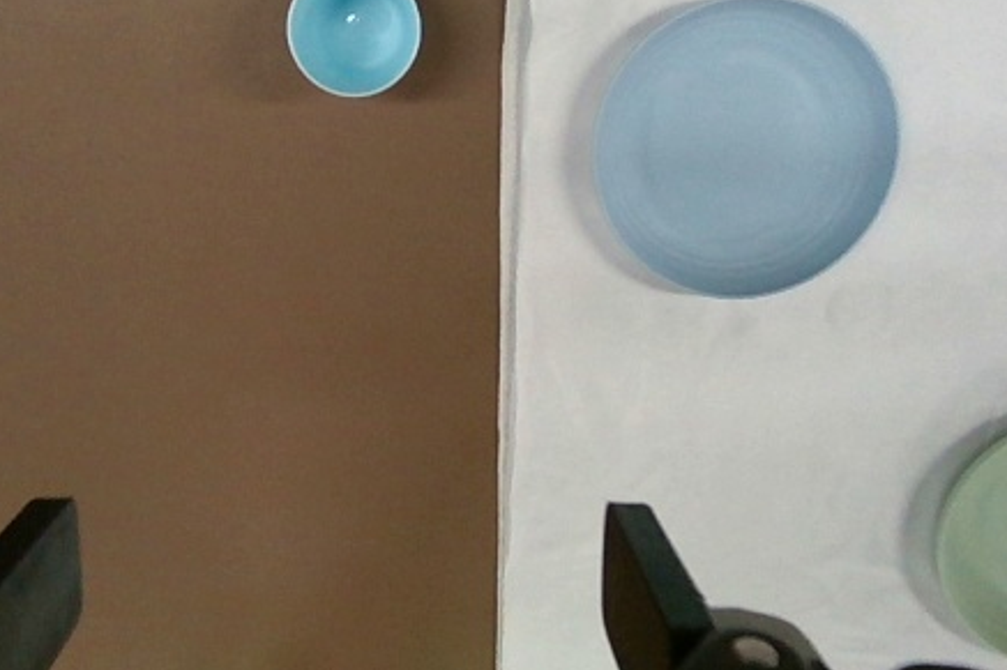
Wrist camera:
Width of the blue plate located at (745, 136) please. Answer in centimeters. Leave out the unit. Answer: 20.1
